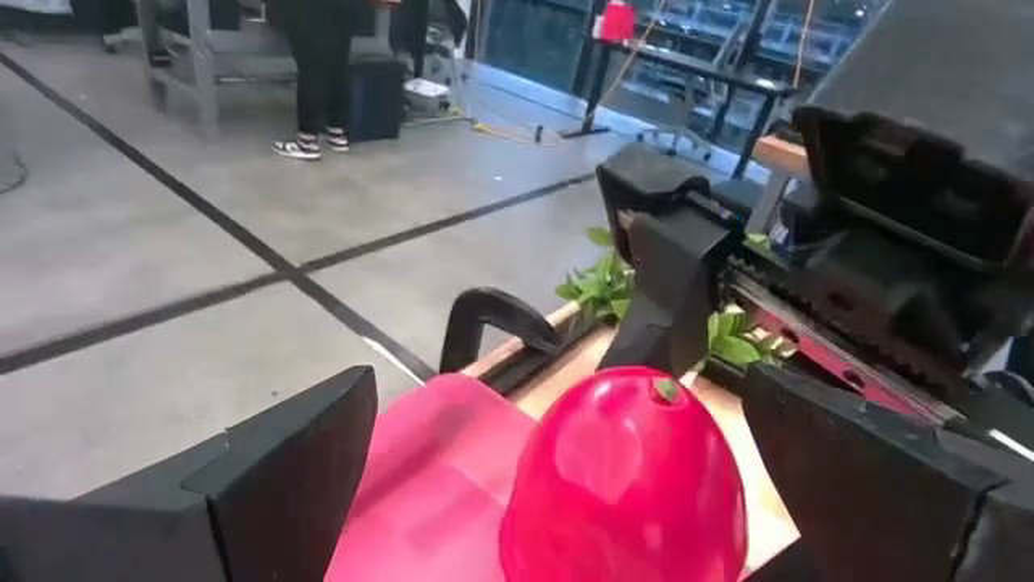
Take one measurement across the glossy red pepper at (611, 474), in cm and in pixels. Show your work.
Physical size ≈ 4.7 cm
Endpoints: (517, 474), (737, 474)
Size in the image = 737 − 517 = 220 px
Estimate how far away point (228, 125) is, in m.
3.182
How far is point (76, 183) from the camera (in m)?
2.285
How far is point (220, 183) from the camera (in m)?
2.544
